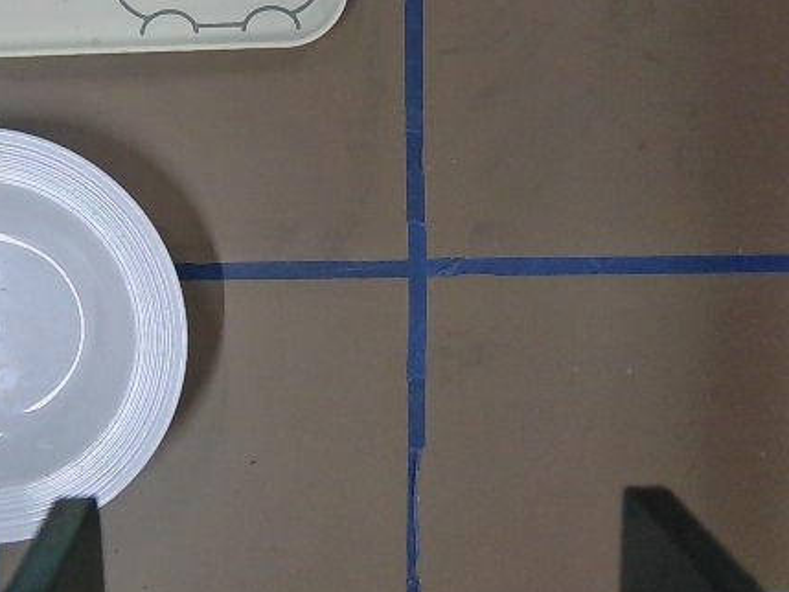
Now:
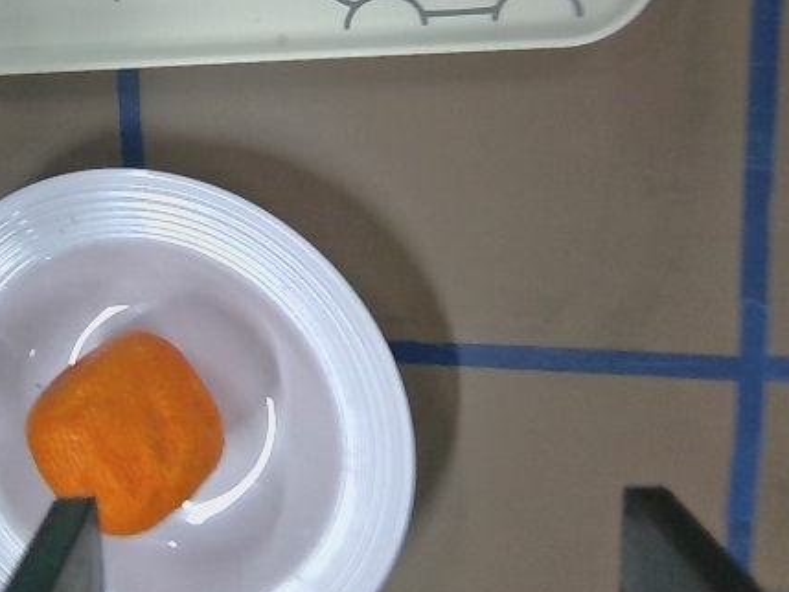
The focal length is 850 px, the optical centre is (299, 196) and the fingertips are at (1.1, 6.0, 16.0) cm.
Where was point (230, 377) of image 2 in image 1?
[50, 298]
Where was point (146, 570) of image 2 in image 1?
out of view
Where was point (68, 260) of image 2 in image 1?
out of view
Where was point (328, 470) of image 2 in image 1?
[124, 358]
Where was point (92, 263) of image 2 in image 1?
out of view
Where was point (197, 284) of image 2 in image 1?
[25, 220]
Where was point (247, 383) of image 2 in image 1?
[63, 301]
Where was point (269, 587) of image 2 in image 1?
[77, 455]
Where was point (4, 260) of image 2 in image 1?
out of view
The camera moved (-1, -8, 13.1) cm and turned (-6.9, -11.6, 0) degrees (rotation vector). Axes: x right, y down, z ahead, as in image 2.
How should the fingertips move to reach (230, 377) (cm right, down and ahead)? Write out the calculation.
Same point in image 1: (50, 298)
Lens distortion: small
With the camera's turn undone = (50, 298) rotated by (6.9, 11.6, 0) degrees = (230, 193)
Disparity in y = 193 - 377 = -184 px
Pixels from centre = 193 - 196 = -3 px
Depth = (focal length · move down - pixels from centre · move ahead) / disparity = (850 · (-8) - (-3) · 13.1) / (-184) = (-6800 - (-39.3)) / (-184) = -6760.7 / (-184) = 36.7 cm
Right of the camera = (x - centre x) · depth / focal length = (230 - 299) · 36.7 / 850 = -3.0 cm
Down from the camera = (y - centre y) · depth / focal length = (377 - 196) · 36.7 / 850 = 7.8 cm
From the fingertips = (right, down, depth) - fingertips = (-3.0, 7.8, 36.7) - (1.1, 6.0, 16.0) = (-4.1, 1.8, 20.7) cm
If I closed now, would that point be between the fingertips? no
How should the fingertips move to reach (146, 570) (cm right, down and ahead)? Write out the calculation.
Same point in image 1: out of view, so can't triangulate
Estimated depth ≈ 37.8 cm
Right of the camera = (x - centre x) · depth / focal length = (146 - 299) · 37.8 / 850 = -6.8 cm
Down from the camera = (y - centre y) · depth / focal length = (570 - 196) · 37.8 / 850 = 16.6 cm
From the fingertips = (right, down, depth) - fingertips = (-6.8, 16.6, 37.8) - (1.1, 6.0, 16.0) = (-7.9, 10.6, 21.8) cm
If I closed now, would that point be between the fingertips? no
